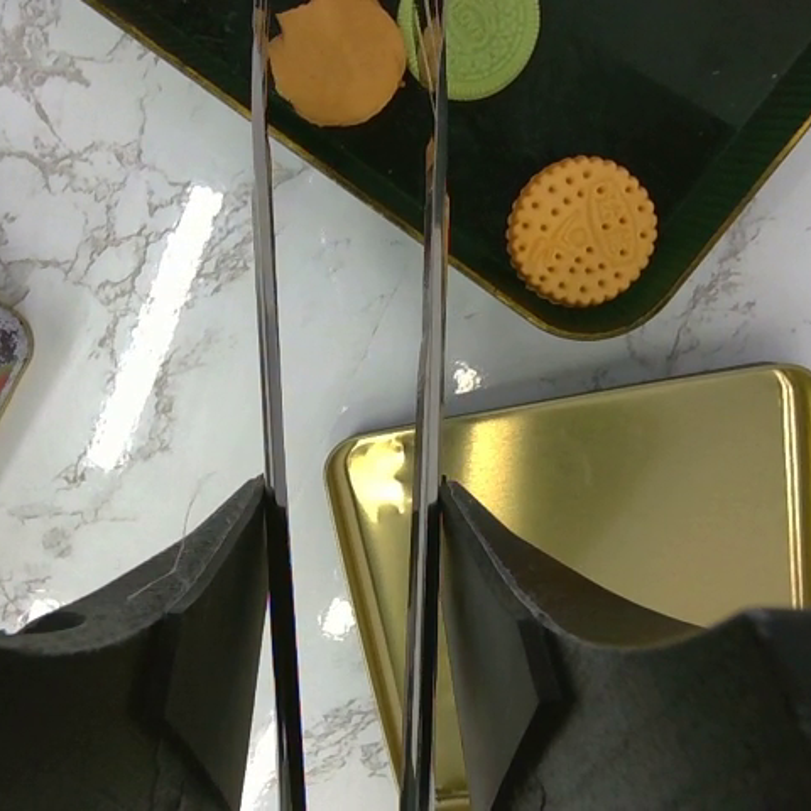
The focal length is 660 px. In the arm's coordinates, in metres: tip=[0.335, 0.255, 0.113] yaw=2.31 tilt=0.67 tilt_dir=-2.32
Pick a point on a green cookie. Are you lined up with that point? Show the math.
Green cookie: at (492, 34)
Where the gripper would land, going straight down: (370, 409)
Error right in the image ≈ 0.040 m
Error up in the image ≈ 0.124 m
Image right, in the arm's axes = (cos(yaw), sin(yaw)) = (cos(2.31), sin(2.31)) = (-0.674, 0.739)
Image up, in the arm's axes = (-sin(yaw), cos(yaw)) = (-0.739, -0.674)
Move = error right × image right + error up × image up = 0.040 × (-0.674, 0.739) + 0.124 × (-0.739, -0.674) = (-0.119, -0.054) m
Goal = tip + move = (0.335, 0.255) + (-0.119, -0.054) = (0.216, 0.201) m
Length of the move = √((-0.119)² + (-0.054)²) = 0.131 m
Lined up (within 0.02 m)? 0.131 ≥ 0.02, so no
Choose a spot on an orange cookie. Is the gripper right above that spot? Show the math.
Orange cookie: at (583, 218)
Where the gripper would land, going straight down: (370, 409)
Error right in the image ≈ 0.071 m
Error up in the image ≈ 0.067 m
Image right, in the arm's axes = (cos(yaw), sin(yaw)) = (cos(2.31), sin(2.31)) = (-0.674, 0.739)
Image up, in the arm's axes = (-sin(yaw), cos(yaw)) = (-0.739, -0.674)
Move = error right × image right + error up × image up = 0.071 × (-0.674, 0.739) + 0.067 × (-0.739, -0.674) = (-0.097, 0.007) m
Goal = tip + move = (0.335, 0.255) + (-0.097, 0.007) = (0.238, 0.262) m
Length of the move = √((-0.097)² + 0.007²) = 0.097 m
Lined up (within 0.02 m)? 0.097 ≥ 0.02, so no
